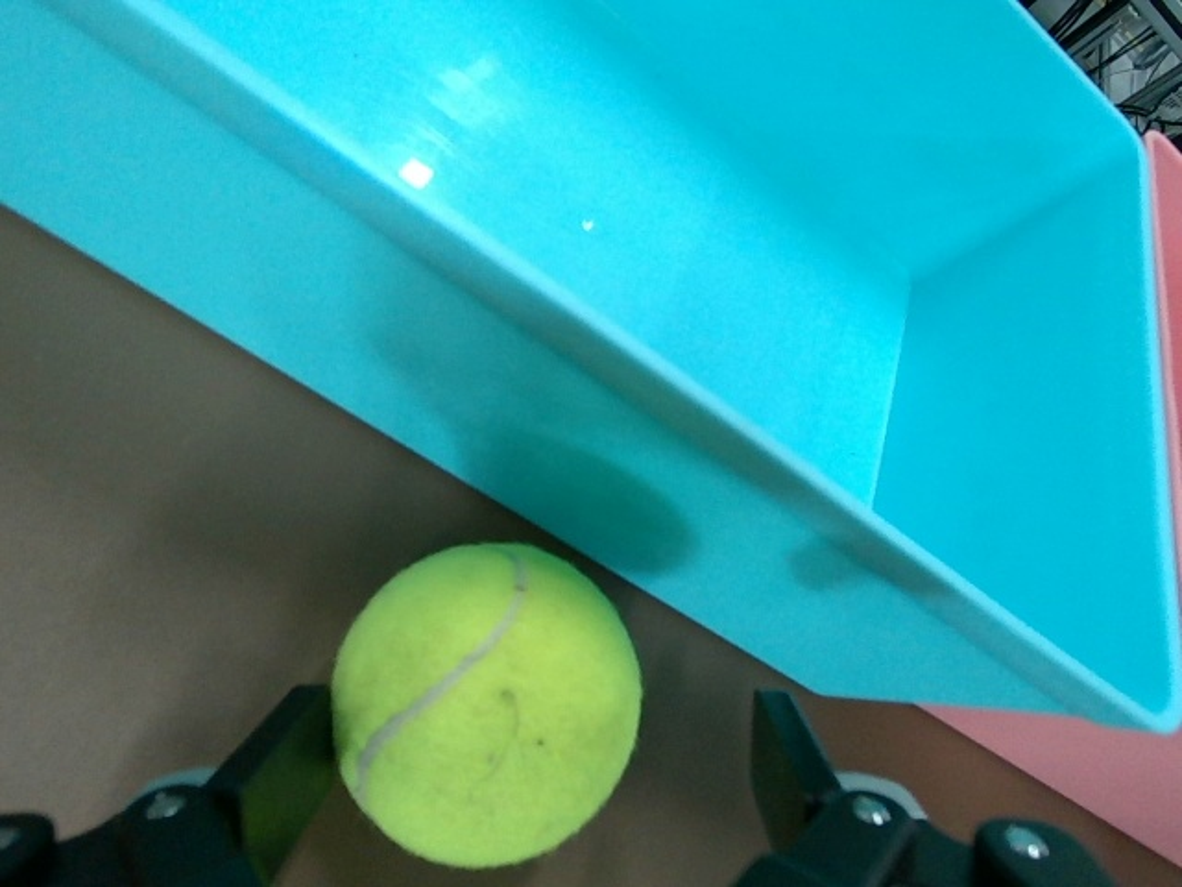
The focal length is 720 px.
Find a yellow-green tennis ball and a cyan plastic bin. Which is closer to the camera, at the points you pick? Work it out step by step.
Yellow-green tennis ball: at (486, 679), depth ~ 13.6 cm
Cyan plastic bin: at (765, 294), depth ~ 30.3 cm
Comparison: 13.6 < 30.3
Closer: yellow-green tennis ball
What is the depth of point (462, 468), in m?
0.206
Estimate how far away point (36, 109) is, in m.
0.139
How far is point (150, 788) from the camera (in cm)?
14.9
